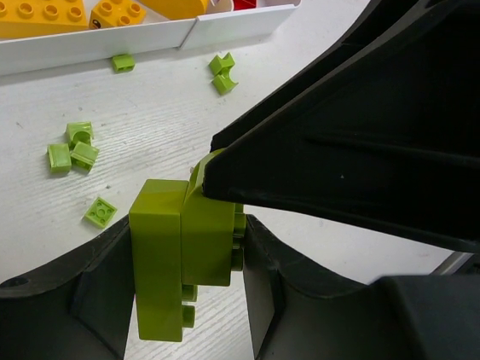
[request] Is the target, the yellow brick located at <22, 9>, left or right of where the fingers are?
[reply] left
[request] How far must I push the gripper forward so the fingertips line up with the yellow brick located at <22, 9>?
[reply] 15 cm
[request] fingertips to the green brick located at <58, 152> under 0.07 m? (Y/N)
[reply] N
